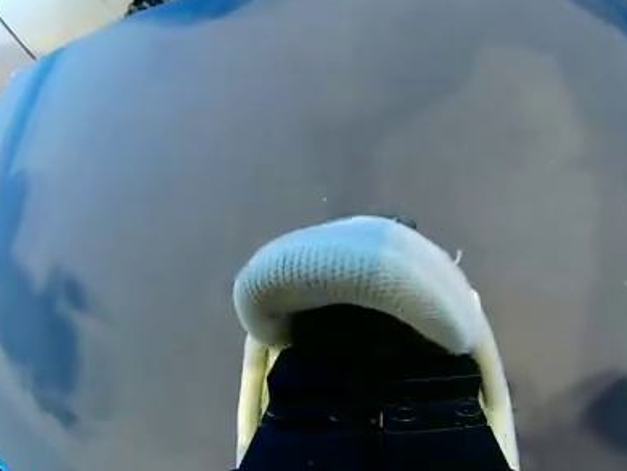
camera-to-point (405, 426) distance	0.067 m
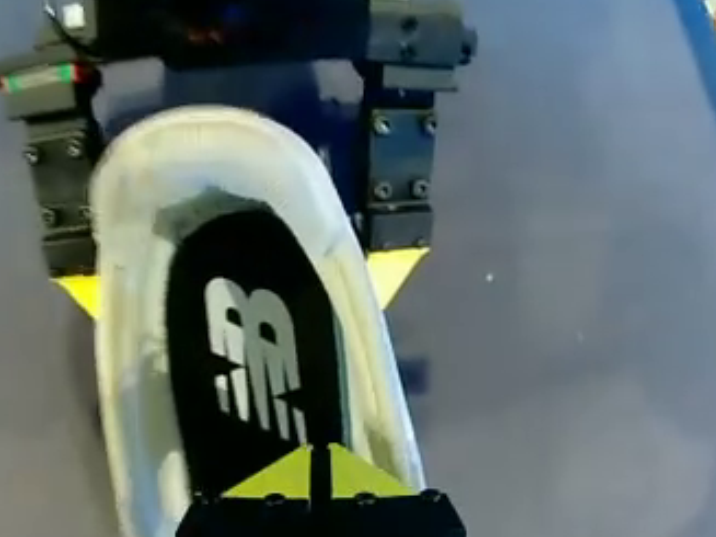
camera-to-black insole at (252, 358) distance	0.145 m
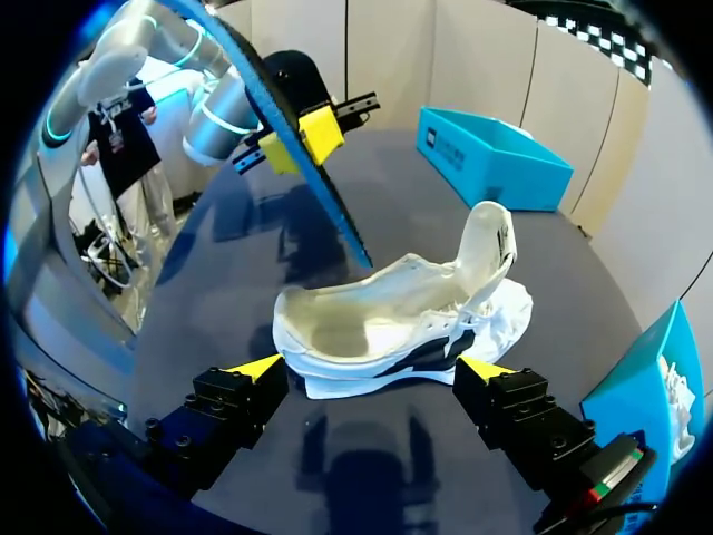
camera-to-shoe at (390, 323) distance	0.242 m
